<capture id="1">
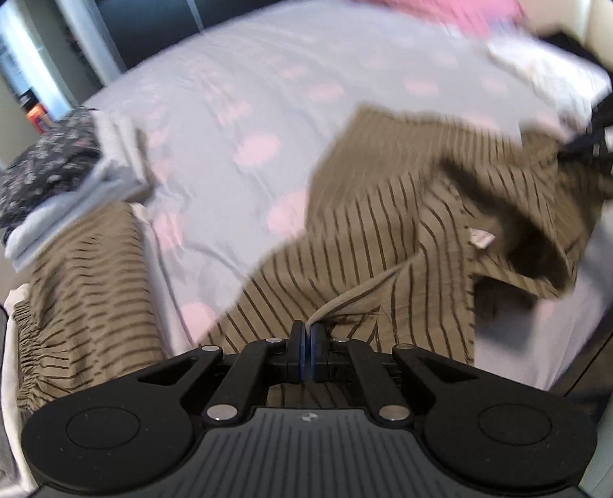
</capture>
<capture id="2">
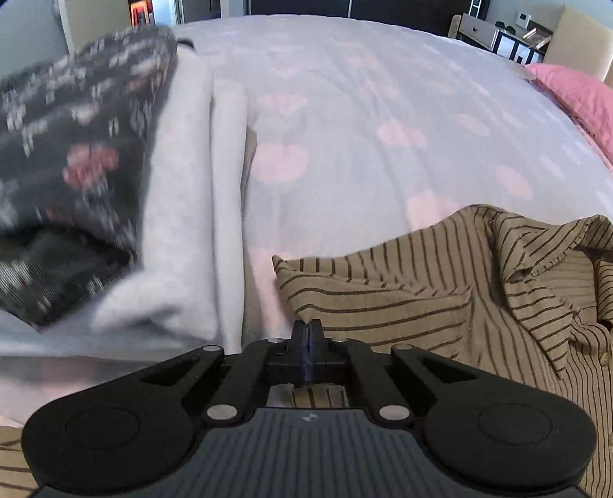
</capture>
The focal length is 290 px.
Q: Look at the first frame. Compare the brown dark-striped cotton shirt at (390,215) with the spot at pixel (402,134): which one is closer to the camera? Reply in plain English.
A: Checking the brown dark-striped cotton shirt at (390,215) against the spot at pixel (402,134), the one with less depth is the brown dark-striped cotton shirt at (390,215).
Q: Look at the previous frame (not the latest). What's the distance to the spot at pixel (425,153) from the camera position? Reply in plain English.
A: The distance from the camera to the spot at pixel (425,153) is 32.3 cm.
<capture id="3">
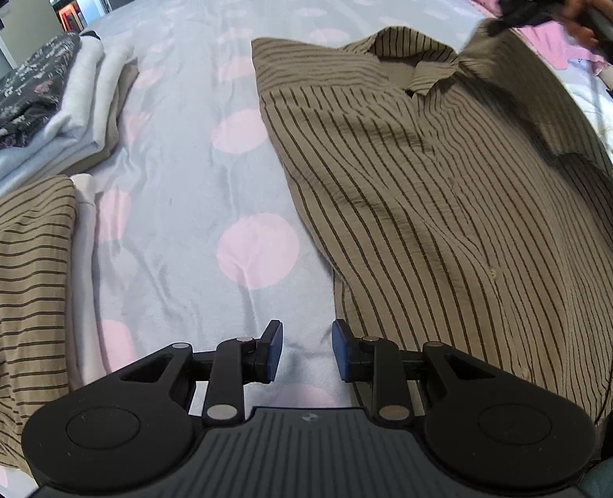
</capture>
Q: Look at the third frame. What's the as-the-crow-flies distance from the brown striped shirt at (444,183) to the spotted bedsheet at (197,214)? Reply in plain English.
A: distance from the brown striped shirt at (444,183) to the spotted bedsheet at (197,214) is roughly 21.6 cm
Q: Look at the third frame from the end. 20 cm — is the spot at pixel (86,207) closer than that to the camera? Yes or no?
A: No.
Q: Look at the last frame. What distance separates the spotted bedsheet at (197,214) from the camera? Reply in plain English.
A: The camera is separated from the spotted bedsheet at (197,214) by 24.5 cm.
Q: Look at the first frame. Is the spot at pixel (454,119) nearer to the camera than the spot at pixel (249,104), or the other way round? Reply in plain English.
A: The nearer to the camera, of the spot at pixel (249,104) and the spot at pixel (454,119), is the spot at pixel (454,119).
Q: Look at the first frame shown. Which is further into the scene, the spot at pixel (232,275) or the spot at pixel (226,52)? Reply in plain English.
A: Ranking the spot at pixel (232,275) and the spot at pixel (226,52) by depth, the farther comes out as the spot at pixel (226,52).
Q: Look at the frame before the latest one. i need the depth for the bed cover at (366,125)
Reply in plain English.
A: The bed cover at (366,125) lies at roughly 34.5 cm from the camera.
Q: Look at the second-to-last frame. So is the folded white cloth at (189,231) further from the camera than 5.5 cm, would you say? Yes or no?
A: Yes.
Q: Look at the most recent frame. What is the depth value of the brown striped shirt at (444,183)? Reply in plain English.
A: From the lens, the brown striped shirt at (444,183) is about 22.5 cm away.
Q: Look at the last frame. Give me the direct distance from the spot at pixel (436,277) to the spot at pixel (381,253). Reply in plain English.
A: The vector from the spot at pixel (436,277) to the spot at pixel (381,253) has a length of 4.5 cm.
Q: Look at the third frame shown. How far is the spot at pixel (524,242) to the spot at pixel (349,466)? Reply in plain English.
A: The 3D distance between the spot at pixel (524,242) and the spot at pixel (349,466) comes to 26.2 cm.
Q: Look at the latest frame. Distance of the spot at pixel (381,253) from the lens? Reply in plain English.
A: Relative to the camera, the spot at pixel (381,253) sits at a depth of 20.5 cm.
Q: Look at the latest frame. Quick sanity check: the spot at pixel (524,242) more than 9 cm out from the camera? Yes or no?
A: Yes.
